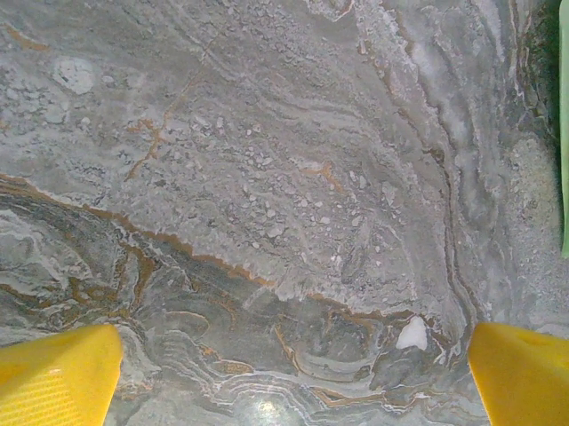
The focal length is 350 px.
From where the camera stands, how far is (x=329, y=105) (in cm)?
13.9

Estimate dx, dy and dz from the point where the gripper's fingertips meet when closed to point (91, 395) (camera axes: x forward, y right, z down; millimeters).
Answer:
(-12, -48, 8)

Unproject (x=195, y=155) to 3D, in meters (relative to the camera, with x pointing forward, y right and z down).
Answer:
(0.120, -0.032, -0.020)

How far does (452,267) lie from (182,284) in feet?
0.451

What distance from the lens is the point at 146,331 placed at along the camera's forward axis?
12.0 centimetres

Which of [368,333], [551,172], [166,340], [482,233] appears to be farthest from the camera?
[551,172]

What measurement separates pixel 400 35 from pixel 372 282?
11.0 centimetres

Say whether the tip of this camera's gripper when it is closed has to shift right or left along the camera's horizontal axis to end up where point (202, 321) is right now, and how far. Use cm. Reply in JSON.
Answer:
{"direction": "left", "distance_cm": 3.3}

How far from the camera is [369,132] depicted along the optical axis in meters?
0.149

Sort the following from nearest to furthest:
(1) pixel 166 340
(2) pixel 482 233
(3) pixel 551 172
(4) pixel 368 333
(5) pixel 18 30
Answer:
1. (5) pixel 18 30
2. (1) pixel 166 340
3. (4) pixel 368 333
4. (2) pixel 482 233
5. (3) pixel 551 172

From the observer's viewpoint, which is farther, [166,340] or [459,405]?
[459,405]

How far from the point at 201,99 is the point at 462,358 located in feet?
0.633

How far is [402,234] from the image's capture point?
165 mm

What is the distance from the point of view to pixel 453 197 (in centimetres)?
17.6

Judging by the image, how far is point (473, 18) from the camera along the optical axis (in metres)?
0.167

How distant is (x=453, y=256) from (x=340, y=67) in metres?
0.112

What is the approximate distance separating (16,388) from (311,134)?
11.4cm

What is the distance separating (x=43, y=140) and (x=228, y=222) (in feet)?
0.202

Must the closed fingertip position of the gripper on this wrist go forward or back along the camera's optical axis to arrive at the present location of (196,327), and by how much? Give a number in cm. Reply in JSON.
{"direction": "forward", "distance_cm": 3.5}

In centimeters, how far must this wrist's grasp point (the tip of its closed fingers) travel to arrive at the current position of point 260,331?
5.0

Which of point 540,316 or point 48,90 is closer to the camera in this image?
point 48,90

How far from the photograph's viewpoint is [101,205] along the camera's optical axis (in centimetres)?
11.0

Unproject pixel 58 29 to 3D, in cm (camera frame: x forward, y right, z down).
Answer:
(9.9, -6.6, -5.3)

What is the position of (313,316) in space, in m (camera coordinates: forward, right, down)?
(0.149, 0.010, 0.044)

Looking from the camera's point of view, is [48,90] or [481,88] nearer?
[48,90]

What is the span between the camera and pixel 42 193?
10.3 cm

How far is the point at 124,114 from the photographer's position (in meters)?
0.109
